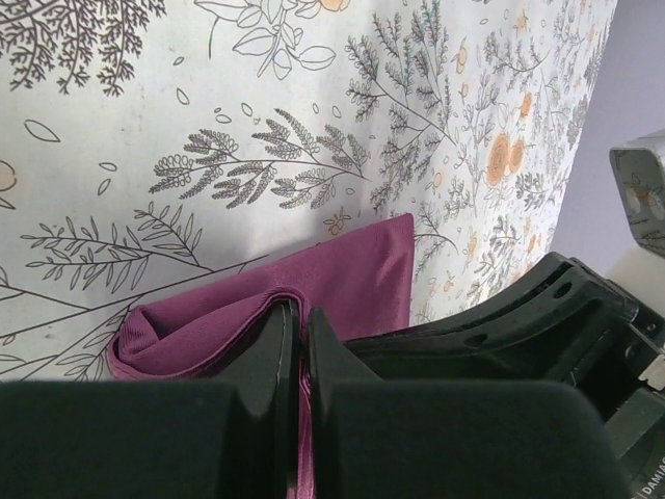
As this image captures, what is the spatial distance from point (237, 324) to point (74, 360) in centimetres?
4.9

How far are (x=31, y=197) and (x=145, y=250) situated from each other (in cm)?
3.5

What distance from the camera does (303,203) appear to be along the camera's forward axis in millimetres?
182

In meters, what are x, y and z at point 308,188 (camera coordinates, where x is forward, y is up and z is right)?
(0.182, 0.025, -0.010)

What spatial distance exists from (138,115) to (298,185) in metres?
0.07

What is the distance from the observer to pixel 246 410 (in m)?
0.04

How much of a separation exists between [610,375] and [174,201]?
5.81 inches

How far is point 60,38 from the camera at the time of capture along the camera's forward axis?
100 mm

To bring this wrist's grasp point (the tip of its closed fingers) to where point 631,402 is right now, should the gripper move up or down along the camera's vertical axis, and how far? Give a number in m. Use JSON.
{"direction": "down", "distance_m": 0.025}

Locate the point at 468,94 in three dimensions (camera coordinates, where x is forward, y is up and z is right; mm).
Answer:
(273, 93, 81)

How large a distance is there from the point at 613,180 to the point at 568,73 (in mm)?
197

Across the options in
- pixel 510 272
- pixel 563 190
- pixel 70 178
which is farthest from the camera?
pixel 563 190

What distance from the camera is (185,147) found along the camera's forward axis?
5.24 inches

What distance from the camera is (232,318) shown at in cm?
14.7

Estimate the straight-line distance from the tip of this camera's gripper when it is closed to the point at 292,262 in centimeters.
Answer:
3.6

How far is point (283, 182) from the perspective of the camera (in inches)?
6.69

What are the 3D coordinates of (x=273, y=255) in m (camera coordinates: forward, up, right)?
(0.176, -0.002, -0.023)

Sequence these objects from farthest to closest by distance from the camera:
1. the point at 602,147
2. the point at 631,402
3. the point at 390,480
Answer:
the point at 602,147 → the point at 631,402 → the point at 390,480

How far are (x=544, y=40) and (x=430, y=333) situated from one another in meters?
0.29

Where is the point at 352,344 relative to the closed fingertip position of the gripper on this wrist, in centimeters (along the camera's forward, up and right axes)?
(4.0, -2.0, 1.9)

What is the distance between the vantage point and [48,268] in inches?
4.35

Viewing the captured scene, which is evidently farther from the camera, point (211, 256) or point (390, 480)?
point (211, 256)

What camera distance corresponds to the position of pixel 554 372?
0.15m

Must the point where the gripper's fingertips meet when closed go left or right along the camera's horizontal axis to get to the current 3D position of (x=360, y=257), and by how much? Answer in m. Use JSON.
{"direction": "right", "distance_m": 0.023}

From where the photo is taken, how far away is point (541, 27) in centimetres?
34.0

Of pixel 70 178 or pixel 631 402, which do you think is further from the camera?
pixel 631 402
